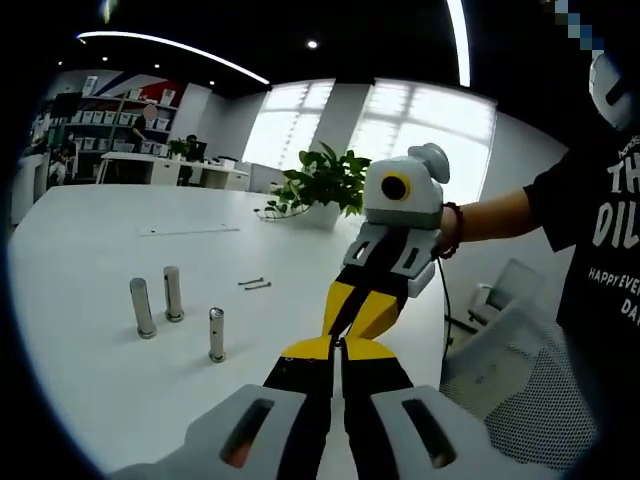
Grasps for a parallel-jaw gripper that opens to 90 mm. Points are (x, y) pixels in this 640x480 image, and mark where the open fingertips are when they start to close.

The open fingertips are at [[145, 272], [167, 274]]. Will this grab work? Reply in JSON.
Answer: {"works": false, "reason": "misses"}

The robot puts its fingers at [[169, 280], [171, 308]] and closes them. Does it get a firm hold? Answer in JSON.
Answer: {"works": true}

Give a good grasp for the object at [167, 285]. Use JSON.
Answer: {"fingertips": [[161, 282], [185, 304]]}

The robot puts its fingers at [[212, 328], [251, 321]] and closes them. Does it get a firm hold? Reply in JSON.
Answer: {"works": false, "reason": "finger_hits_object"}

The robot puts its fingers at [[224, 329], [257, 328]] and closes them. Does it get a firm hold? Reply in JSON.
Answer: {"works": false, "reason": "finger_hits_object"}

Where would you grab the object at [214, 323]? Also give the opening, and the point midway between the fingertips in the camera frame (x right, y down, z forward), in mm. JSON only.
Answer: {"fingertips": [[198, 334], [234, 337]], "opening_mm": 36, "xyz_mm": [-110, 88, 166]}

